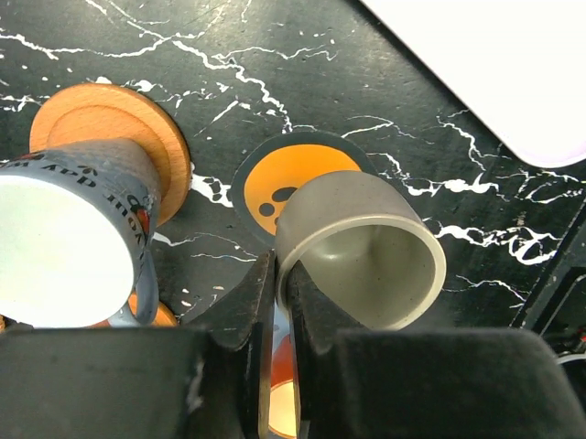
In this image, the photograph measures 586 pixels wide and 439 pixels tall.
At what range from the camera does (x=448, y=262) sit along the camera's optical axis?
0.253m

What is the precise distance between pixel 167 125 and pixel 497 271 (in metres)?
0.243

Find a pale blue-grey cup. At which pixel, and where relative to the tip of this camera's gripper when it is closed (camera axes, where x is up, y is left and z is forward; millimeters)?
(73, 229), offset (16, 73, -23)

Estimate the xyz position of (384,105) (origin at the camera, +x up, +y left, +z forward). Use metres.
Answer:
(0.065, -0.055, 0.202)

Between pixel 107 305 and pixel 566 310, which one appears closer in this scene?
pixel 107 305

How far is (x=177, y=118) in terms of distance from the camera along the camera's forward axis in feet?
0.662

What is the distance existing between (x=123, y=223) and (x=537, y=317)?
312mm

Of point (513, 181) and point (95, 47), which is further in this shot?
point (513, 181)

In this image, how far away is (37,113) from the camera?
0.627ft

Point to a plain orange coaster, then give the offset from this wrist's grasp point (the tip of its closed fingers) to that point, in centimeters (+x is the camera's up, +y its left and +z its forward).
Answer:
(105, 119), offset (7.5, 9.6, 4.5)

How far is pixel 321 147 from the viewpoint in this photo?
0.211m

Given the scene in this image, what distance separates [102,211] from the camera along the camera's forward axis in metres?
0.125

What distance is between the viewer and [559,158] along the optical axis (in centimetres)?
20.7

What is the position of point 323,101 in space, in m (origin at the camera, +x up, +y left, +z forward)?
(0.067, -0.021, 0.200)

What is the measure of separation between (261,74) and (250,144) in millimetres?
39

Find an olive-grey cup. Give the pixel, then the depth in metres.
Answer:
(362, 260), 0.185 metres

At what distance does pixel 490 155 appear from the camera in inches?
8.53

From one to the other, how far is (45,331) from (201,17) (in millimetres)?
185

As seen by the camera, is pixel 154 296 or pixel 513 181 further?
pixel 513 181

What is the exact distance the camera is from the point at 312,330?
0.248 ft
